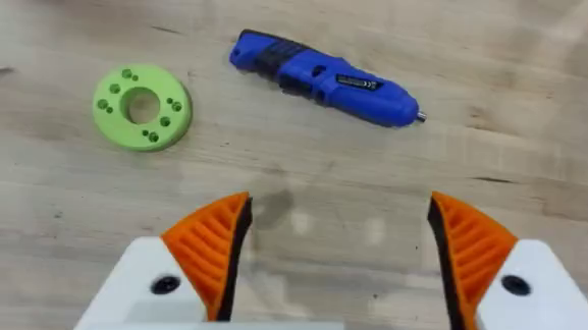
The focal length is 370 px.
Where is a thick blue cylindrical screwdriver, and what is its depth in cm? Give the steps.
Pixel: (326, 78)
Opposite edges: (233, 46), (425, 115)
Size in pixels = √((425 - 233)² + (115 - 46)²) = 204 px
Real size ≈ 22.0 cm
Depth = focal length · real size / size in pixels = 370 · 22.0 / 204 = 39.9 cm
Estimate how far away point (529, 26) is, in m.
0.46
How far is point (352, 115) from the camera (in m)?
0.42
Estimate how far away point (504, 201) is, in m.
0.44
